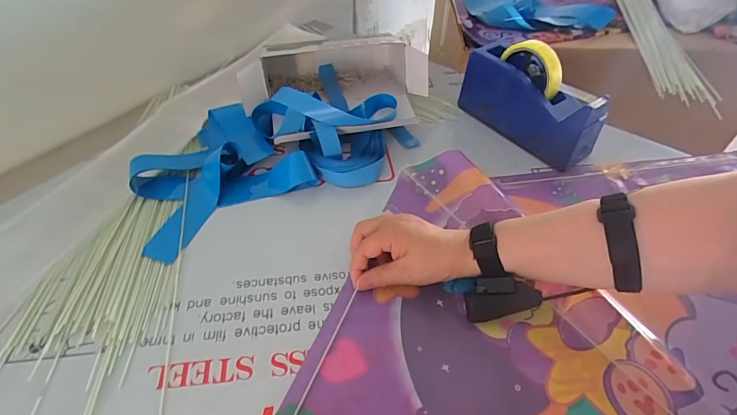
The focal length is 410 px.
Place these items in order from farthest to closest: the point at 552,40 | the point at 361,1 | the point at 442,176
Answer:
1. the point at 361,1
2. the point at 552,40
3. the point at 442,176

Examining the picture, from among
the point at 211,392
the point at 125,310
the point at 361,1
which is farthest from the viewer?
the point at 361,1

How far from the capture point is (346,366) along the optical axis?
38.3 centimetres

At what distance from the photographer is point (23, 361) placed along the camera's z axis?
0.383 meters

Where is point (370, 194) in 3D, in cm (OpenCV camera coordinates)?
(0.2, -1.7, 54.9)

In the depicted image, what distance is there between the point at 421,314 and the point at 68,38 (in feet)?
2.344

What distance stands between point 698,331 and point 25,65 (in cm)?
99.1

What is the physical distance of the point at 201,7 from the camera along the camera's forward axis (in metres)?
0.691

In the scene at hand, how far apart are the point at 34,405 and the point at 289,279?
0.797 feet

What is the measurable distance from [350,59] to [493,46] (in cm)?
22.6

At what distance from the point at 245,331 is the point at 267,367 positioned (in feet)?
0.148

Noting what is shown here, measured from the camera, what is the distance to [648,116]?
73.6 centimetres

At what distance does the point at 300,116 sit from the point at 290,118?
15 millimetres

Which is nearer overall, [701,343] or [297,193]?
[701,343]

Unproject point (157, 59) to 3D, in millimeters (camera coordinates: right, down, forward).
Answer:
(-381, -268, 740)

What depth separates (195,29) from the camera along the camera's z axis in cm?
72.2

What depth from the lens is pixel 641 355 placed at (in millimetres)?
377

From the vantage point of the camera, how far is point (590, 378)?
37.7 centimetres

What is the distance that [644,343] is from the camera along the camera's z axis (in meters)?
0.378

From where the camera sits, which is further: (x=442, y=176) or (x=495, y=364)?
(x=442, y=176)

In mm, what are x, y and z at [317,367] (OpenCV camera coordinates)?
(-48, 150, 382)

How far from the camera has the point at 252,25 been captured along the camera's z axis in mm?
746

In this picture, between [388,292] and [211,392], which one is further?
[388,292]
